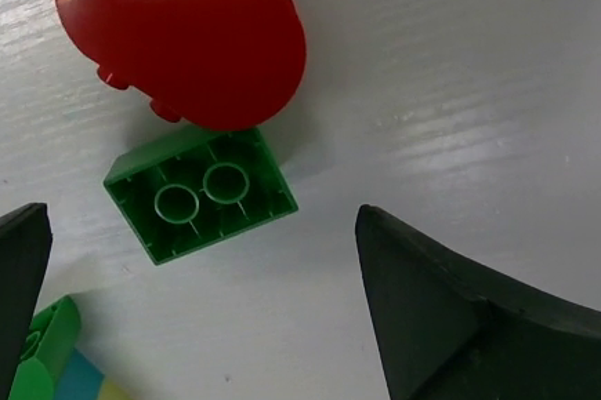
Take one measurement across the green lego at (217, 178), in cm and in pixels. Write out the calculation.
Real size: about 4.6 cm
Edges: (125, 215), (272, 157)
Apparent size = sqrt((272 - 125)^2 + (215 - 157)^2) = 158 px
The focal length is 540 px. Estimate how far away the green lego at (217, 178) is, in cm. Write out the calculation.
Depth = focal length * real size / apparent size = 540 * 4.6 / 158 = 15.7 cm
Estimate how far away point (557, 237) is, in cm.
17.8
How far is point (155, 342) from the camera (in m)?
0.206
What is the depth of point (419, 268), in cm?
10.2
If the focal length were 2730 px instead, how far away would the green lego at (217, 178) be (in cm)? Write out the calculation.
Depth = focal length * real size / apparent size = 2730 * 4.6 / 158 = 79.5 cm
